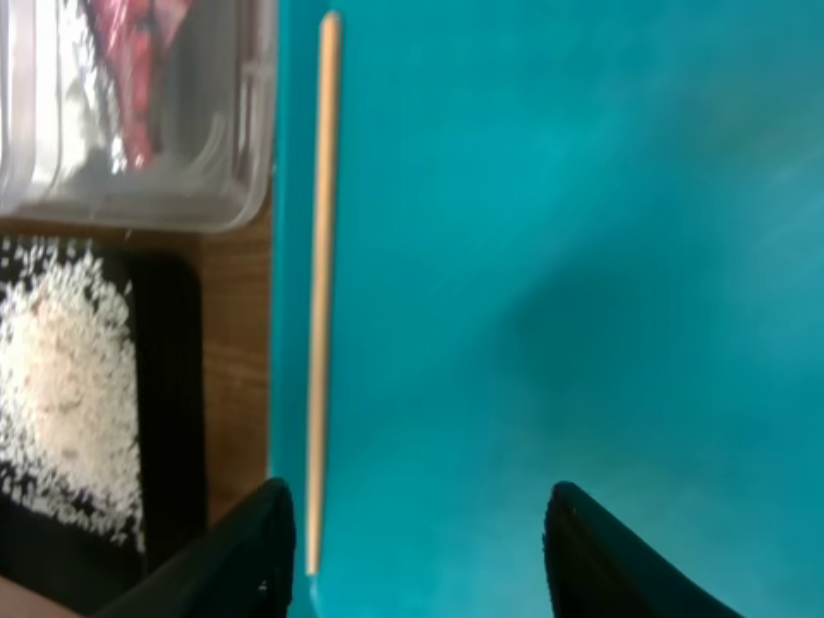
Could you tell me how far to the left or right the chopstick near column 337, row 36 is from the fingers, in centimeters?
3.3 cm left
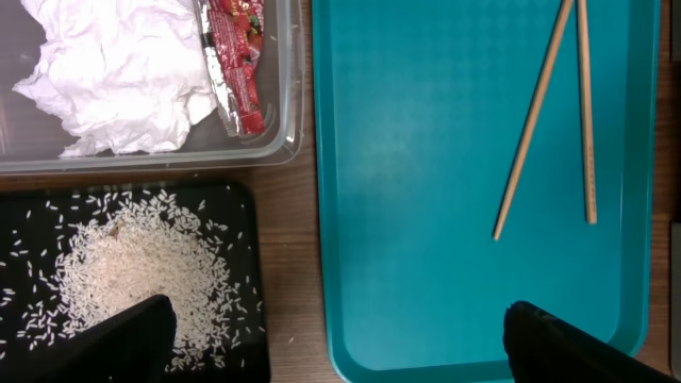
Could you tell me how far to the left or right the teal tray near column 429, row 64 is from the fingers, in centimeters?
7.8 cm right
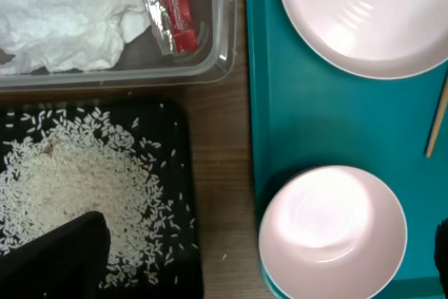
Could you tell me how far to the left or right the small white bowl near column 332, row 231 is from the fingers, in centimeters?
5.4 cm right
